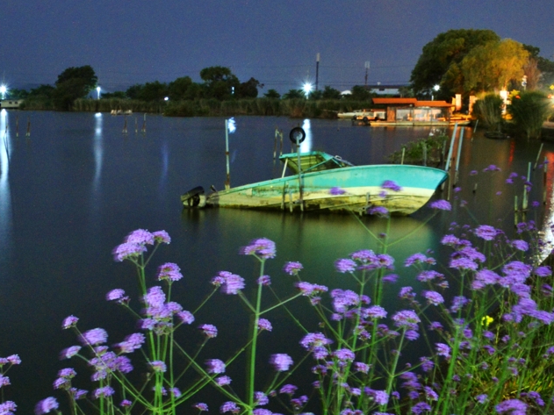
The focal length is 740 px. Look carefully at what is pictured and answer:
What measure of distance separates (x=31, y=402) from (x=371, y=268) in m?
4.50

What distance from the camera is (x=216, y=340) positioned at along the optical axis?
28.6 feet

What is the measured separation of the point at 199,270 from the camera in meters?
12.9

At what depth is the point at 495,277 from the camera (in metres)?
3.30

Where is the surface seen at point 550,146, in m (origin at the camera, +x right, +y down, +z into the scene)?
(15.20, -3.40, 42.43)

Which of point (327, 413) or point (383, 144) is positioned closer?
point (327, 413)

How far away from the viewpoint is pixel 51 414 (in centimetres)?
644

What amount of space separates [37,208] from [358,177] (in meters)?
9.69

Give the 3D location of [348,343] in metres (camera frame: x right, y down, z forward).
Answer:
(0.42, 0.80, 4.34)

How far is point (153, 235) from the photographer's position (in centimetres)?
317

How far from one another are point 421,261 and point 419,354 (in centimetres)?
423

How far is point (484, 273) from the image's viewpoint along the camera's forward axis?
3302mm

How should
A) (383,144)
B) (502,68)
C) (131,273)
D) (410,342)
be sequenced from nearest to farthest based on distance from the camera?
(410,342)
(131,273)
(383,144)
(502,68)

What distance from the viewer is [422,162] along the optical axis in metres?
27.6

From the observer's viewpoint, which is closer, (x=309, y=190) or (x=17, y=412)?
(x=17, y=412)

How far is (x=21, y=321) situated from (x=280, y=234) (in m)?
6.92

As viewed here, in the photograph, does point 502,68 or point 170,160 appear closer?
point 170,160

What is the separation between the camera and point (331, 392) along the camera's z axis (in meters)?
3.58

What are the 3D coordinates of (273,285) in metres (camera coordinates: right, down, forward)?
(-0.06, 1.20, 11.28)

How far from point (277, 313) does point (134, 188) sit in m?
16.6

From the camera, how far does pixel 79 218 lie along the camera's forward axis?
1886 cm

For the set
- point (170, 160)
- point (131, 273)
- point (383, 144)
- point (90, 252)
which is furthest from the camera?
point (383, 144)

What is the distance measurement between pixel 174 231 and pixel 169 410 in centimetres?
1396
